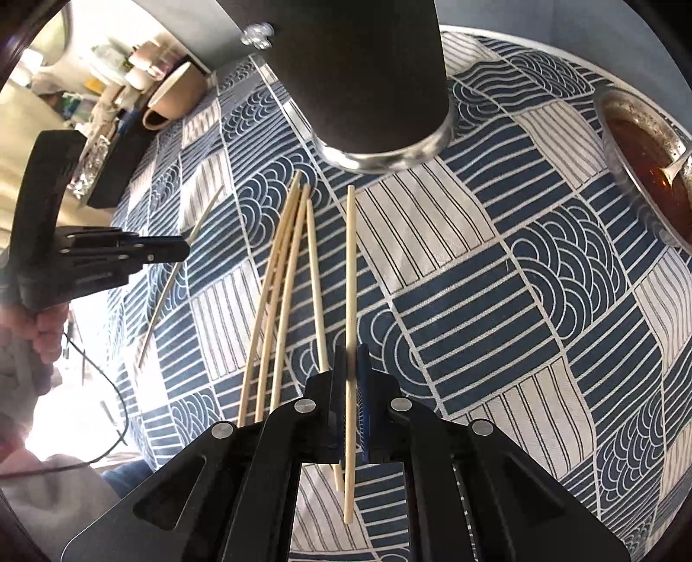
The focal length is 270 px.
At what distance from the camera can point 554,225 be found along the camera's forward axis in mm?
118

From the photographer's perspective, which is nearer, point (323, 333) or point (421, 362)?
point (421, 362)

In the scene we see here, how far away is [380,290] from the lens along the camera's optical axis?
148 millimetres

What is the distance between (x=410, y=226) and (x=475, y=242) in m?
0.039

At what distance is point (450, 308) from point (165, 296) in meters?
0.245

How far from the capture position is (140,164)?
0.334m

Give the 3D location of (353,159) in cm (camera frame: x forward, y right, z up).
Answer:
(16.6, 0.6, 8.6)

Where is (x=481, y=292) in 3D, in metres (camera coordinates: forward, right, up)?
(0.128, 0.072, -0.003)

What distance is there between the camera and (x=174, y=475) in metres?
0.045

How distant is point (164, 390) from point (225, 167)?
0.224 meters

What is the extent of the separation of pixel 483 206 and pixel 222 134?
0.906 ft

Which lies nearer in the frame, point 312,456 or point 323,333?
point 312,456

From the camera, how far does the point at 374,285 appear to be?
14.9cm

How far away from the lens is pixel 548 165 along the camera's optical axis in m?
0.124

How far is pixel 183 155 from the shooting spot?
0.267m

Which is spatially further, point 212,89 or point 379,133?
point 212,89

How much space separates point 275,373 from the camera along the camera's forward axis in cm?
15.6

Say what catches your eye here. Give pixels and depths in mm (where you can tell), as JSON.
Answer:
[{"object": "black cylindrical holder", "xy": [368, 78], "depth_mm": 98}, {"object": "spoon", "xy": [674, 170]}]
